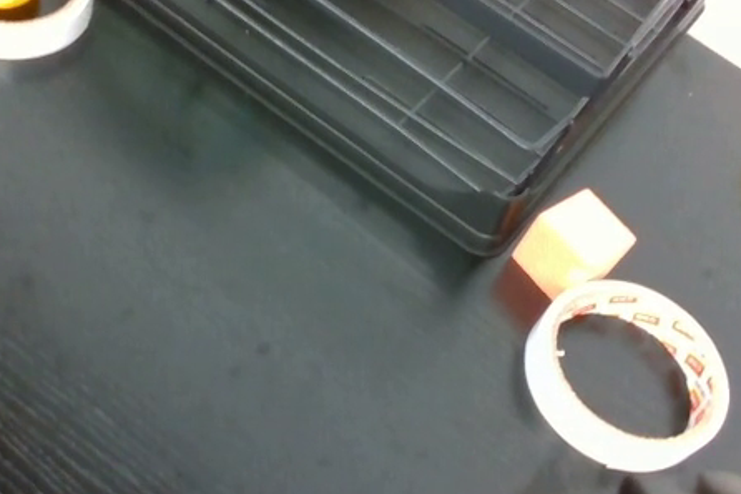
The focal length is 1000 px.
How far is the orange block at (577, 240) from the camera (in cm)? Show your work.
True size ≈ 5.2 cm
Opposite edges: (535, 283), (609, 209)
Size in the image = √((609 − 535)² + (283 − 209)²) = 105 px
Depth = focal length × true size / size in the image = 1000 × 5.2 / 105 = 49.5 cm
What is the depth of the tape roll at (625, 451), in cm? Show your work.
True size ≈ 9.3 cm
Opposite edges: (552, 303), (698, 448)
Size in the image = √((698 − 552)² + (448 − 303)²) = 206 px
Depth = focal length × true size / size in the image = 1000 × 9.3 / 206 = 45.1 cm
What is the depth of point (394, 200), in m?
0.534
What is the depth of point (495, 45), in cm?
60.7
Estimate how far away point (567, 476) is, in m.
0.467
